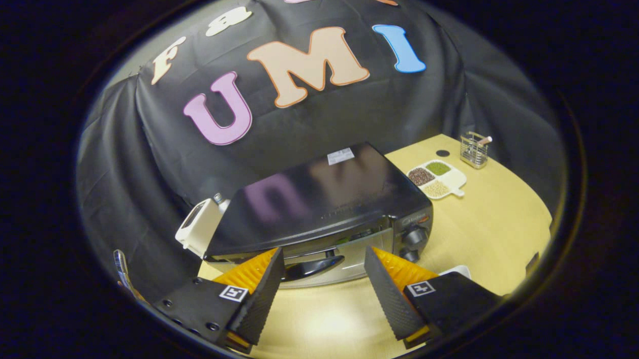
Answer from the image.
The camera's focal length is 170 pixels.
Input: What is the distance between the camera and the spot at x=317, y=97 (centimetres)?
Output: 51.1 centimeters
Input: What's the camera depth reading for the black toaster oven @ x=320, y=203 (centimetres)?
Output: 21.0 centimeters
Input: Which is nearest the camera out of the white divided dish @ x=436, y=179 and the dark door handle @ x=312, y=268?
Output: the dark door handle
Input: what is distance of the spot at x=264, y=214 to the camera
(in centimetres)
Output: 23.5 centimeters
